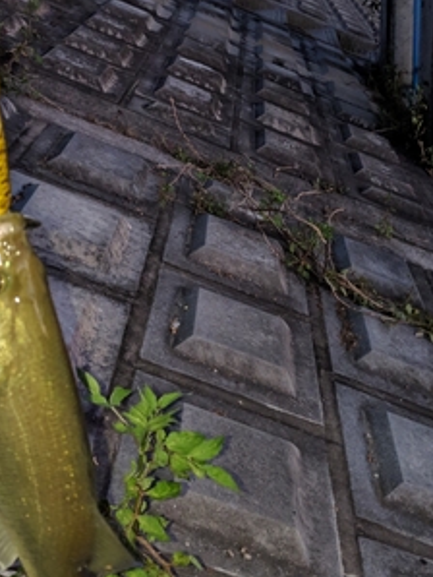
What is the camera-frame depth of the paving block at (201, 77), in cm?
605.1
